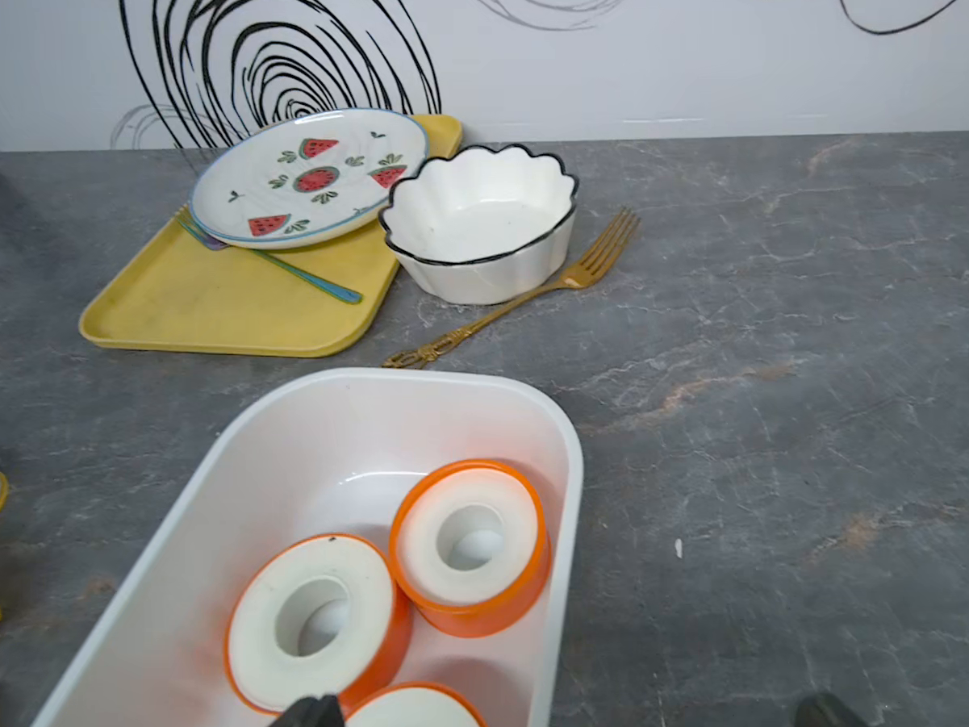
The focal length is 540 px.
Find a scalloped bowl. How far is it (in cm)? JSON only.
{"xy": [477, 218], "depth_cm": 42.6}
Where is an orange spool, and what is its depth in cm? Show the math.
Location: (482, 618)
Opposite edges: (421, 481), (527, 611)
Span in the image = √((527 − 421)² + (611 − 481)²) = 168 px
Real span ≈ 7.5 cm
Depth = focal length × real span / span in the image = 540 × 7.5 / 168 = 24.1 cm
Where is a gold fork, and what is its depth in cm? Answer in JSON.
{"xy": [590, 268], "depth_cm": 38.9}
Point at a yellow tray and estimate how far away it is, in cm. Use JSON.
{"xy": [191, 298], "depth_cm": 41.1}
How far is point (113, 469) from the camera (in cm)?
32.1
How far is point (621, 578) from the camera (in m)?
0.25
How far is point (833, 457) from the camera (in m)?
0.28
